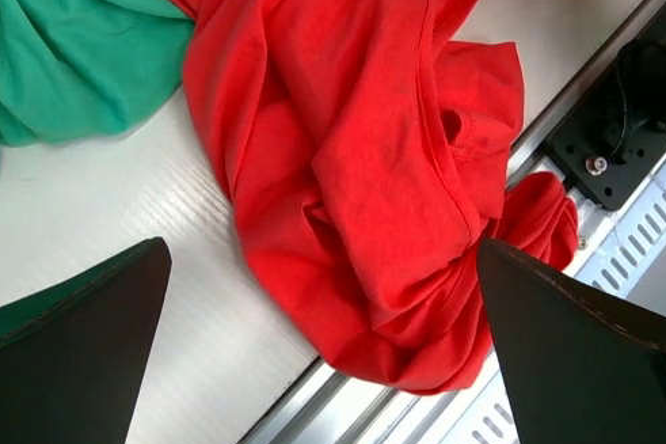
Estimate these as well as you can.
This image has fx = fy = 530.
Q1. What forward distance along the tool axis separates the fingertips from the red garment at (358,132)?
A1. approx. 10.9 cm

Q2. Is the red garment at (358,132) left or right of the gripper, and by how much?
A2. 1.7 cm to the right

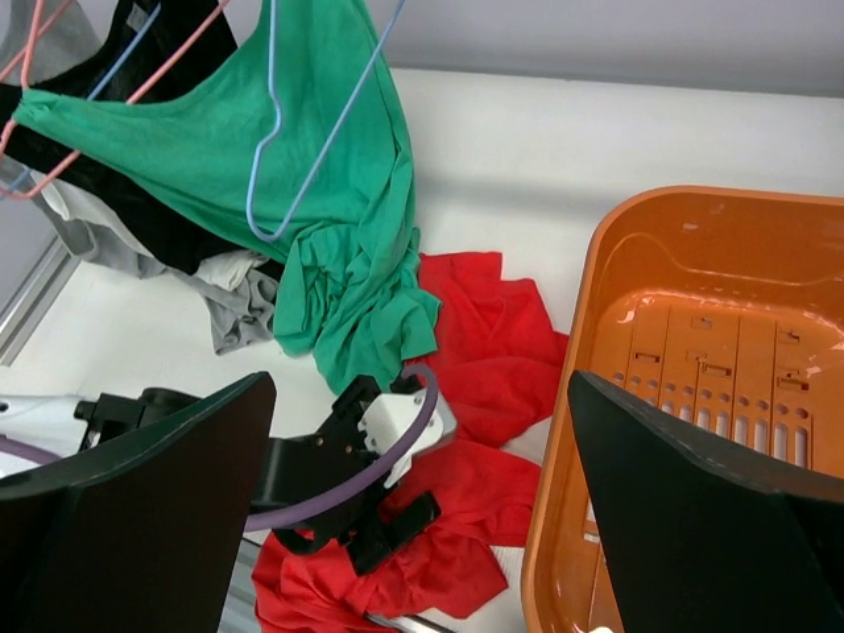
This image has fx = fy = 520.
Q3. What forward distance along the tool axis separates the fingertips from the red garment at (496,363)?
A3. approx. 22.2 cm

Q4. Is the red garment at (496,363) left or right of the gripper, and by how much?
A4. 7.6 cm to the right

